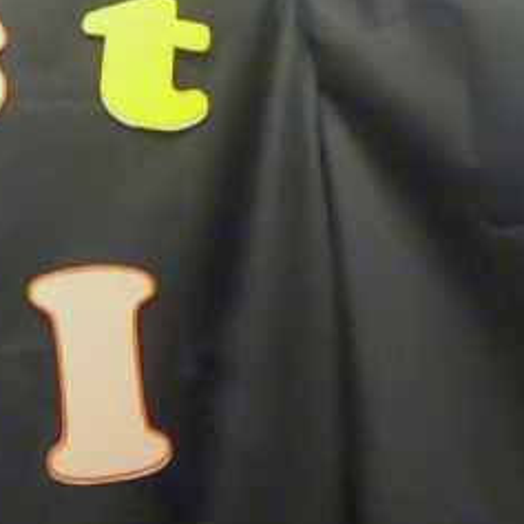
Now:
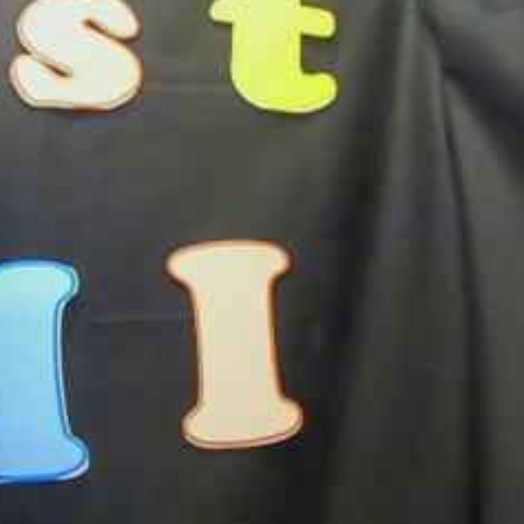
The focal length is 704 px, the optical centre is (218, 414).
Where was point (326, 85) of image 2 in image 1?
[198, 101]
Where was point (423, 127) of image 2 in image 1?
[297, 145]
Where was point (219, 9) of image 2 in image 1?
[92, 22]
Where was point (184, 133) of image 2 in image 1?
[49, 153]
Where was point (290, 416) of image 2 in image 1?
[159, 449]
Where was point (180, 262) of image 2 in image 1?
[41, 289]
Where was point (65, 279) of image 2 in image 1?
out of view
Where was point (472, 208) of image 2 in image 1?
[345, 228]
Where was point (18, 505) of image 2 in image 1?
out of view
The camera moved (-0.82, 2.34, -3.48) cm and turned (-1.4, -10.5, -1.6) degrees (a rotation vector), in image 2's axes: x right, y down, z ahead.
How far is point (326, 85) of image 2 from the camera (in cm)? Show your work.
In image 1: (198, 101)
Lens distortion: too large to triangulate
Estimated depth ≈ 93.7 cm
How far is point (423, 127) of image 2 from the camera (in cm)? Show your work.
In image 1: (297, 145)
Lens distortion: too large to triangulate
Estimated depth ≈ 92.6 cm
